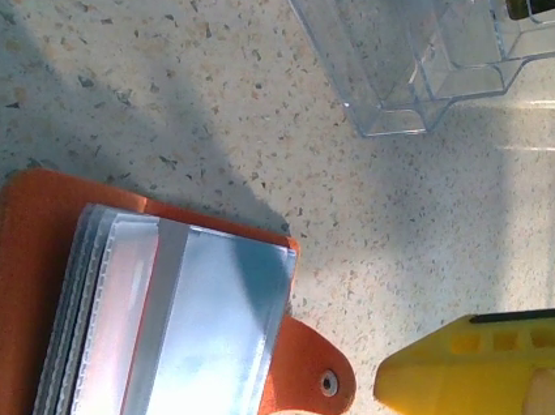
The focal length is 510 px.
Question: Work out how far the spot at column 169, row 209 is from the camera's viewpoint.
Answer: 15.3 centimetres.

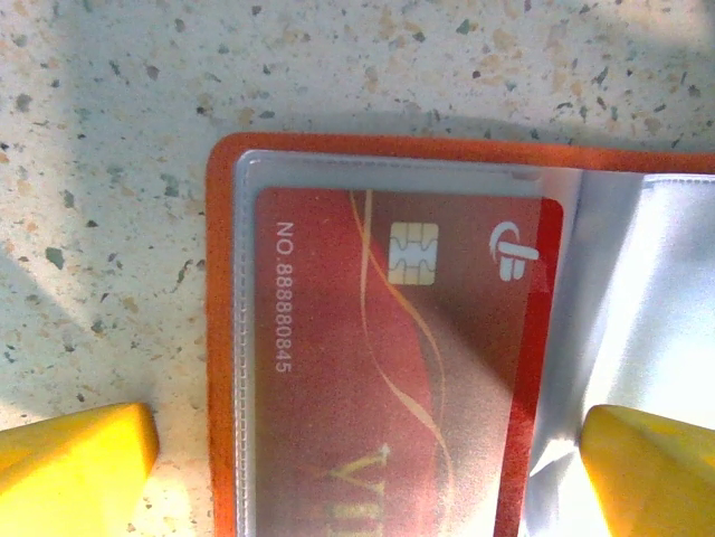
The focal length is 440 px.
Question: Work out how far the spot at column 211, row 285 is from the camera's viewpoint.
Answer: 8.6 centimetres.

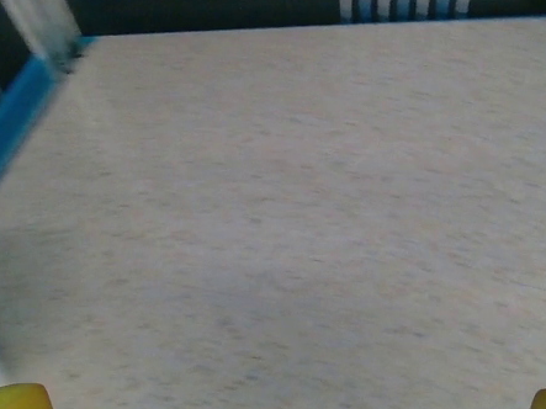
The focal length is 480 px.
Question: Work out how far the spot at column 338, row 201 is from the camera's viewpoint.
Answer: 33.0 centimetres.

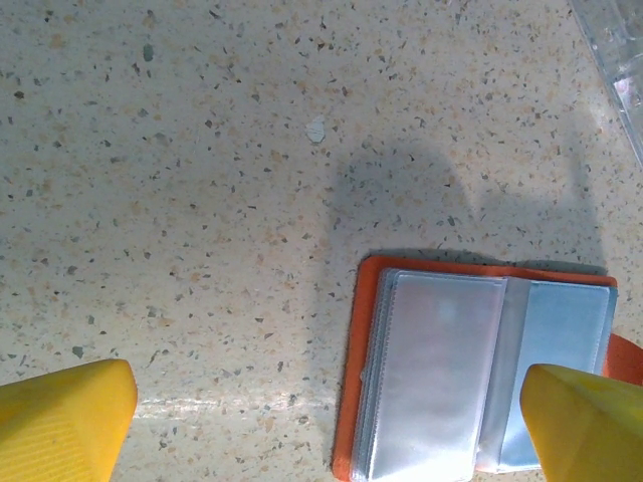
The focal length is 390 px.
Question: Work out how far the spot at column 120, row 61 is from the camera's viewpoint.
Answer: 12.9 centimetres.

